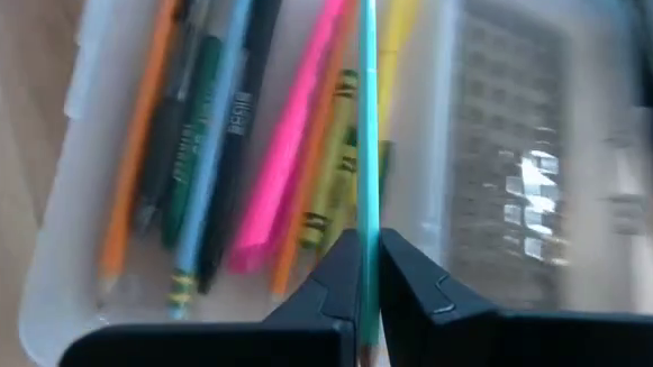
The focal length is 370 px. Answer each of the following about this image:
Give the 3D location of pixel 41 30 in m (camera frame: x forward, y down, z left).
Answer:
(0.144, -0.061, 0.113)

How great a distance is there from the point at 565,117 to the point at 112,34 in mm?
268

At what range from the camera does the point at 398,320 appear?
0.072 metres

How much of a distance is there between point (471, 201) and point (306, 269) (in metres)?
0.104

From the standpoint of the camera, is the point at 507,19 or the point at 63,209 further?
the point at 507,19

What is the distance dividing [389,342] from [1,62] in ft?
0.557

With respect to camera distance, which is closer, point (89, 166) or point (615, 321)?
point (615, 321)

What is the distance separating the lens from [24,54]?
14.1 centimetres

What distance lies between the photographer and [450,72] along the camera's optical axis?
21.3cm

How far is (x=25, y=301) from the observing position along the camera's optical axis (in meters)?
0.133

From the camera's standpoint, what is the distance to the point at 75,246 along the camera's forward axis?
0.459ft

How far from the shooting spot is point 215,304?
157mm

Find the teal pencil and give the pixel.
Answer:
[366,147]

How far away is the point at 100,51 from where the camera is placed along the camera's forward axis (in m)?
0.150

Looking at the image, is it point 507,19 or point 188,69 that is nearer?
point 188,69

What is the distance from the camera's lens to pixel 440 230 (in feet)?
0.649

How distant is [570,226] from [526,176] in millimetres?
46

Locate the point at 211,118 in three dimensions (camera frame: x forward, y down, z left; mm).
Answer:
(156, -28, 49)
